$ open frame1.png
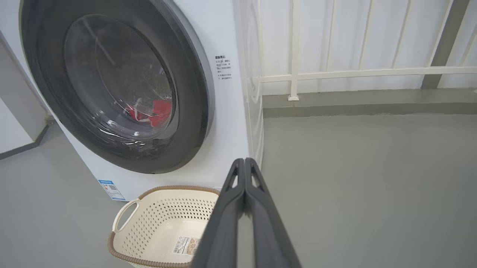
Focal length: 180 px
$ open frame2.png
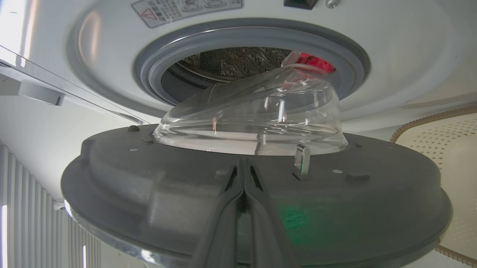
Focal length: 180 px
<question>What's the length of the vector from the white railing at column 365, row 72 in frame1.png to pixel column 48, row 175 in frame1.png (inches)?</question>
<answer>Looks like 81.2 inches.</answer>
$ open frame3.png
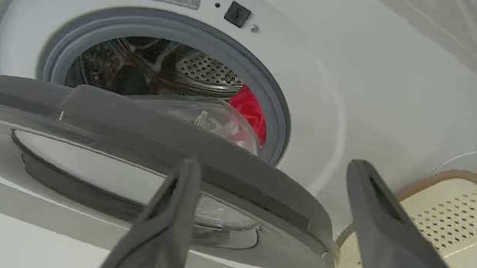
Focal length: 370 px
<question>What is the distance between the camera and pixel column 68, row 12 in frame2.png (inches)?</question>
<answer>Its depth is about 5.1 inches.</answer>
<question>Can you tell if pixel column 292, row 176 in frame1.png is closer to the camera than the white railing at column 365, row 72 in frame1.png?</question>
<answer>Yes.</answer>
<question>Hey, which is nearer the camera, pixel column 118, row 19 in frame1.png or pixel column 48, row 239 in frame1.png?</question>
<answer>That would be pixel column 118, row 19 in frame1.png.</answer>
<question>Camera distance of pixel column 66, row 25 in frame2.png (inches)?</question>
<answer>About 5.5 inches.</answer>
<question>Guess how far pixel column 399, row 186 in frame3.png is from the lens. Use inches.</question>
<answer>Estimated at 21.1 inches.</answer>
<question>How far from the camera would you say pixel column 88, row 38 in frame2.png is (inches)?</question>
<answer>I'd estimate 6.3 inches.</answer>
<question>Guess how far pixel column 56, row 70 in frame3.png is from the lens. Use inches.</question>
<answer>It's about 18.8 inches away.</answer>
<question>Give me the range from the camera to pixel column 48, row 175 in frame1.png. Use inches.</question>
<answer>It's about 41.2 inches away.</answer>
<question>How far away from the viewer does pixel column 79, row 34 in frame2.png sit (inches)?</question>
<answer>About 6.1 inches from the camera.</answer>
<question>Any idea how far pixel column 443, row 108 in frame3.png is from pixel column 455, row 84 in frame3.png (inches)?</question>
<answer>It's about 1.4 inches.</answer>
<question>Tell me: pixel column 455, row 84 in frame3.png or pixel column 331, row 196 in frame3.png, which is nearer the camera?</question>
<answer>It's pixel column 455, row 84 in frame3.png.</answer>
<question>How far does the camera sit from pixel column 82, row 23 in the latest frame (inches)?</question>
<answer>That's 16.8 inches.</answer>
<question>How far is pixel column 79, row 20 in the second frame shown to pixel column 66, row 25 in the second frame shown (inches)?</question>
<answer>It's about 0.5 inches.</answer>
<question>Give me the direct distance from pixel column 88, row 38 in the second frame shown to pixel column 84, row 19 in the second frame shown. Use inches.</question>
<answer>Estimated: 1.0 inches.</answer>
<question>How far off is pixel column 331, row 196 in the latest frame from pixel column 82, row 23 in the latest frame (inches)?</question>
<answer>They're about 16.4 inches apart.</answer>
